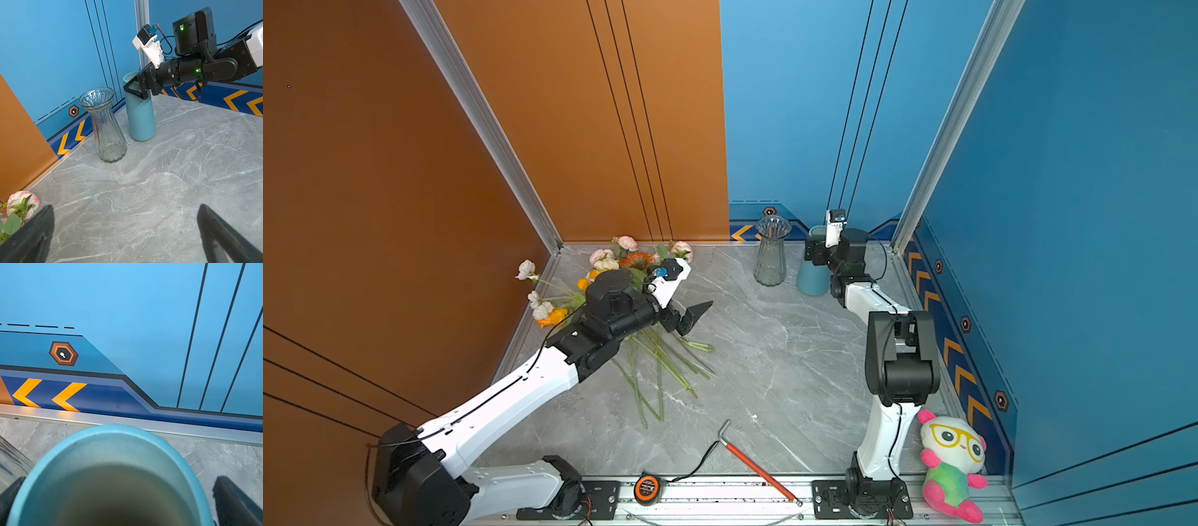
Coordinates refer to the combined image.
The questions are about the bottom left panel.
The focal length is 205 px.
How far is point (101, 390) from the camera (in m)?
0.359
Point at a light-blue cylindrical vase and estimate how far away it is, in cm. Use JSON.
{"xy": [109, 430], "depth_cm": 9.3}
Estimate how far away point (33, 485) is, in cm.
7.8
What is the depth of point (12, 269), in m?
0.253
